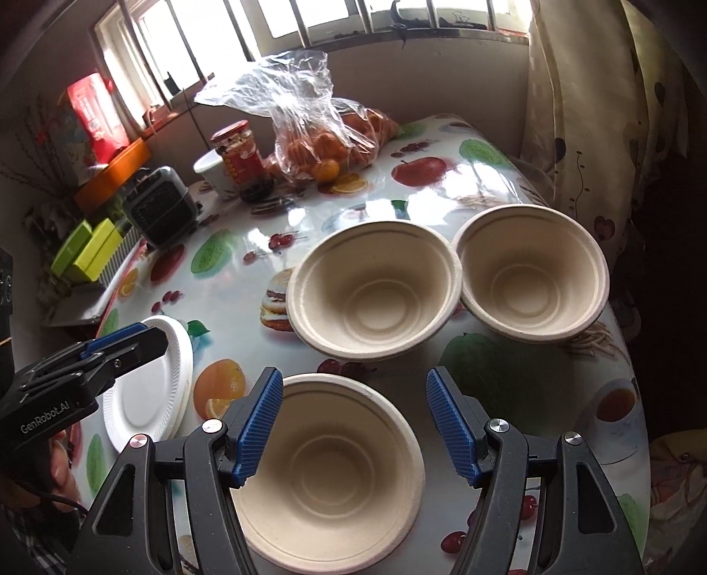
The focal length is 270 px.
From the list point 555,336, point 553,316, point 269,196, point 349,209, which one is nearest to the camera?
point 555,336

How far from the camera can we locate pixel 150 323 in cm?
26.6

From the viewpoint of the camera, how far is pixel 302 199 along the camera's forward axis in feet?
1.256

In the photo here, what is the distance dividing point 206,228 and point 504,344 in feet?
1.530

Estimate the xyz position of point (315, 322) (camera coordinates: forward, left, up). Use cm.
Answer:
(20.7, 2.9, -1.7)

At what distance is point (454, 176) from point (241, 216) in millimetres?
329

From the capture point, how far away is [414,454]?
12.1 centimetres

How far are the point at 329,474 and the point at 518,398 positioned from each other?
14.7cm

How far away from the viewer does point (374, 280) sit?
0.821ft

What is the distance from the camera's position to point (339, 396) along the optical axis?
0.530ft

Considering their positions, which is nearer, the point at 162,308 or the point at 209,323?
the point at 209,323

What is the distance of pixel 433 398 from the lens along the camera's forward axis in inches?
4.10

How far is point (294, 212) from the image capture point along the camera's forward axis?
0.365 m

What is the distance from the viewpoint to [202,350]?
26.0 centimetres

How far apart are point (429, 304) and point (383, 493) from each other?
145 mm

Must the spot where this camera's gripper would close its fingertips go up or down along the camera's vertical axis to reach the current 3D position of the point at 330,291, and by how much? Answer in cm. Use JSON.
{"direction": "up", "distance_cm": 4.5}

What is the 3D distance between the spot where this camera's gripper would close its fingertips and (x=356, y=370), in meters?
0.084

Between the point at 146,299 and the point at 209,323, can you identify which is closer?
the point at 209,323

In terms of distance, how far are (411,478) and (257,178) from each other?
1.444ft

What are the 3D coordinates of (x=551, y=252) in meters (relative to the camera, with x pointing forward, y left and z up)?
(0.190, -0.174, 0.043)

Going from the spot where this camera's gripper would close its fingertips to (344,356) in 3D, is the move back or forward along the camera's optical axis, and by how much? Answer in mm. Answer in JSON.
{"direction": "forward", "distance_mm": 34}

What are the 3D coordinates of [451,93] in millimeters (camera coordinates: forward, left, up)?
(448, -219, 461)

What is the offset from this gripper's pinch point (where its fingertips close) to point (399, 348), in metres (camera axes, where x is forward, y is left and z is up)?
(0.029, -0.026, 0.008)

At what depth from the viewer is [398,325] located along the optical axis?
22.0cm

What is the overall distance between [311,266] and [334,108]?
0.305 meters

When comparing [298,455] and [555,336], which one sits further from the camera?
[298,455]

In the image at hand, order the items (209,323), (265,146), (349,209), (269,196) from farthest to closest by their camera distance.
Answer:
(265,146) > (269,196) > (349,209) > (209,323)
